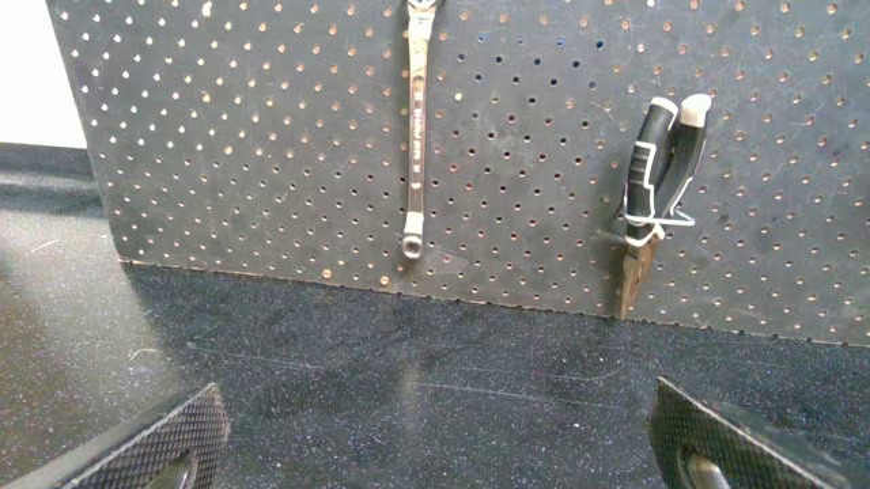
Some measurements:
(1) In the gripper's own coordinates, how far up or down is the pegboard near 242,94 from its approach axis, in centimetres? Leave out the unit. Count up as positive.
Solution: 2.8
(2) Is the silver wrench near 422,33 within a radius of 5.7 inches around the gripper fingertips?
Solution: no
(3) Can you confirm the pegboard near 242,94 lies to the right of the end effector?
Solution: no
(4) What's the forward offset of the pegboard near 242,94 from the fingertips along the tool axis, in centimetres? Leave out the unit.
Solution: 27.1
